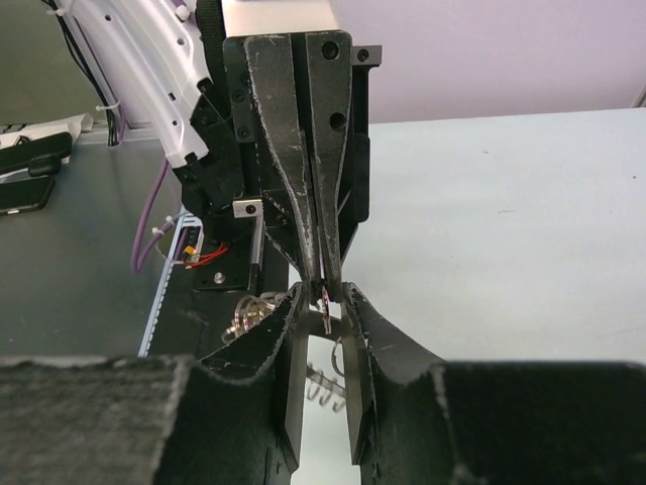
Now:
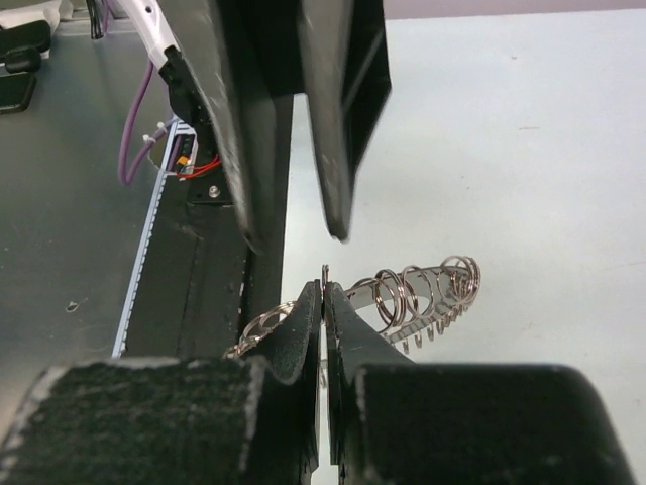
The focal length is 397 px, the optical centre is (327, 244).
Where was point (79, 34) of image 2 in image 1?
[97, 142]
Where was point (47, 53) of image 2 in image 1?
[67, 158]
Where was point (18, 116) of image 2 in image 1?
[35, 214]
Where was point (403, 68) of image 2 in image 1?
[388, 163]
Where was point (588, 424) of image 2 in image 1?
on the gripper
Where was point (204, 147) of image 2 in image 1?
[209, 237]
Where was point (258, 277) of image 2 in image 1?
hidden
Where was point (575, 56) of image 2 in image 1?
[537, 149]
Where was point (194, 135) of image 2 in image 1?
[200, 227]
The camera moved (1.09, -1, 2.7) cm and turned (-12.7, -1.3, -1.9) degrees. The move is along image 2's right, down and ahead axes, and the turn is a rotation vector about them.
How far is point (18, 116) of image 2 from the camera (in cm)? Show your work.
Match in image 1: (35, 214)
Lens distortion: small
Corrected for the turn = (35, 214) rotated by (12.7, 1.3, 1.9) degrees = (39, 114)
Parallax in x = 39 - 18 = 21 px
Pixels from centre = 39 - 327 = -288 px
Depth = (focal length * move right - pixels from centre * move ahead) / parallax = (397 * 1.09 - (-288) * 2.7) / 21 = (432.73 - (-777.6)) / 21 = 1210.33 / 21 = 57.6 cm
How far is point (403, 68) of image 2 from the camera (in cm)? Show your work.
Match in image 1: (388, 163)
Lens distortion: small
Corrected for the turn = (388, 163) rotated by (12.7, 1.3, 1.9) degrees = (407, 67)
Parallax in x = 407 - 403 = 4 px, too small to triangulate
Depth by eye: about 57.8 cm
